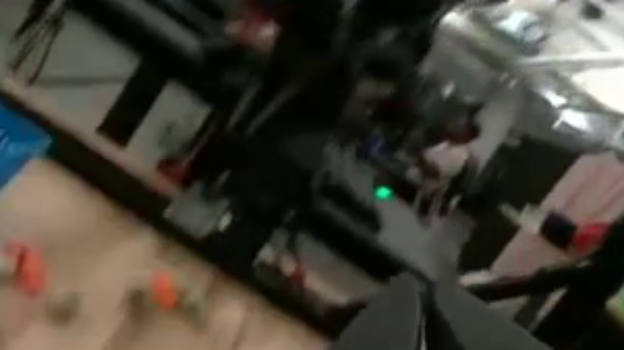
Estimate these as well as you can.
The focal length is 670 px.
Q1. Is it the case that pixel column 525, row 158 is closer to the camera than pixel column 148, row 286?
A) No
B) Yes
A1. A

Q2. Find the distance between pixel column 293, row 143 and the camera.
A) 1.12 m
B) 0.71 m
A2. B

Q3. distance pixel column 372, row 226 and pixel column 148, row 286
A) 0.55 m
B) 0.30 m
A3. A

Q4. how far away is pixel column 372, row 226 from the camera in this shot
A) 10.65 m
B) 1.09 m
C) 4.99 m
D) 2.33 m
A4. B

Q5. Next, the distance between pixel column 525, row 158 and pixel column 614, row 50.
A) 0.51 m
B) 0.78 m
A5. B

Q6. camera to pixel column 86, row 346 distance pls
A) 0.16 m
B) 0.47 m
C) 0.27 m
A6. B

